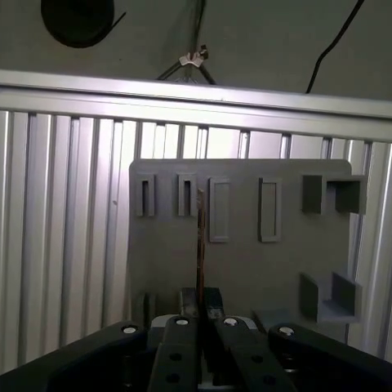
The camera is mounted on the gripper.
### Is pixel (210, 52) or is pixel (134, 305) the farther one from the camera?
Pixel (210, 52)

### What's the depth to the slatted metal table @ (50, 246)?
295 mm

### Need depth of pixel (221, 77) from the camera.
1110 mm

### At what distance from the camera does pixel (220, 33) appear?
1101 mm

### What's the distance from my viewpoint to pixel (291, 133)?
310 mm

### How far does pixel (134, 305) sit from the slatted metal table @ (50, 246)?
97 mm

